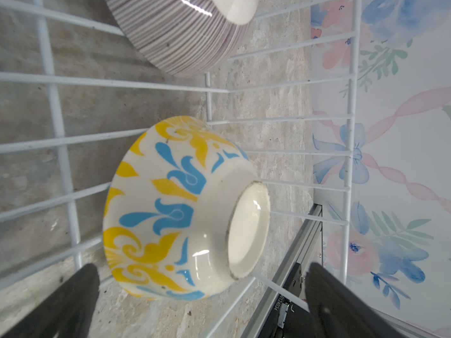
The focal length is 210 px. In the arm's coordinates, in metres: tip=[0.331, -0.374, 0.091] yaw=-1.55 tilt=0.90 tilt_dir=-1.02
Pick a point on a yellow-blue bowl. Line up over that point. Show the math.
Yellow-blue bowl: pixel (176, 207)
Spot straight below the gripper: (182, 265)
Error right in the picture ≈ 0.001 m
Error up in the picture ≈ 0.025 m
Picture right, in the arm's axes = (cos(yaw), sin(yaw)) = (cos(-1.55), sin(-1.55)) = (0.021, -1.000)
Picture up, in the arm's axes = (-sin(yaw), cos(yaw)) = (1.000, 0.021)
Move = error right · picture right + error up · picture up = 0.001 · (0.021, -1.000) + 0.025 · (1.000, 0.021) = (0.025, 0.000) m
New position = tip + move = (0.331, -0.374) + (0.025, 0.000) = (0.356, -0.374) m
Distance to move = √(0.025² + 0.000²) = 0.025 m
Lined up to begin with (within 0.02 m)? 0.025 ≥ 0.02, so no
